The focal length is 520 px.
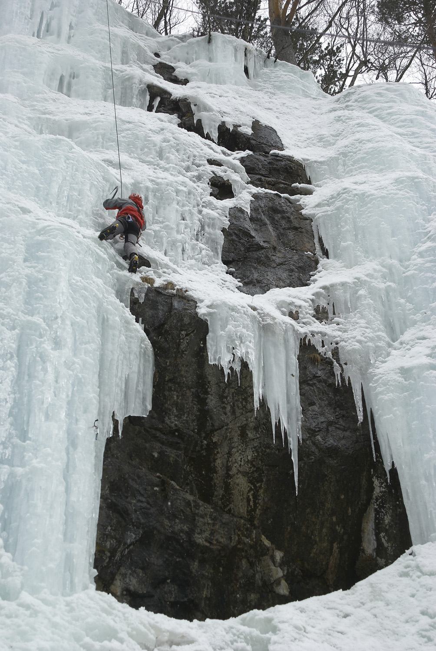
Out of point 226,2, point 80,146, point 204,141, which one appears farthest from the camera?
point 226,2

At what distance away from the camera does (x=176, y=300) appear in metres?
5.78

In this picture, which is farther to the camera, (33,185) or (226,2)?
(226,2)

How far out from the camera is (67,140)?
6.19m

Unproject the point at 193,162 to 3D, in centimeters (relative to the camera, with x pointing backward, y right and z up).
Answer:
(-778, -37, 242)

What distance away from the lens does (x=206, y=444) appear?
527cm

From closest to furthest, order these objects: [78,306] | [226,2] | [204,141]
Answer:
1. [78,306]
2. [204,141]
3. [226,2]

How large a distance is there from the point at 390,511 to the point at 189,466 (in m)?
2.10

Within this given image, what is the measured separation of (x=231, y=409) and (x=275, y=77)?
8024 mm

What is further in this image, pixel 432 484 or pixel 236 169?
pixel 236 169

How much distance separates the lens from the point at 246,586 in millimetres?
4824

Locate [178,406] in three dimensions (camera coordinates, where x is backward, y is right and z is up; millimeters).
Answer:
(-5312, -398, -817)

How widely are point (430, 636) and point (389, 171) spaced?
19.7 ft

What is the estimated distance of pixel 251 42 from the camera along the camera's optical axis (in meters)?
12.3

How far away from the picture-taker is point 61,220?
537cm

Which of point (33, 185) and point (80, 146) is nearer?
point (33, 185)

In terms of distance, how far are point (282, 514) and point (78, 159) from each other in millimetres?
4547

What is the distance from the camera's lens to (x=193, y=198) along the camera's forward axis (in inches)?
283

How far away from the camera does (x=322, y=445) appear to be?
5.48 meters

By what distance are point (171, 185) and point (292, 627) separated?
5305 millimetres

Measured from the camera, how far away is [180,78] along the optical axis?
31.4ft

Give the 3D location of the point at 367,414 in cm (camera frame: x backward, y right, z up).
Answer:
(-568, 162, -96)

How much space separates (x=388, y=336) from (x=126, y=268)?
10.1 feet
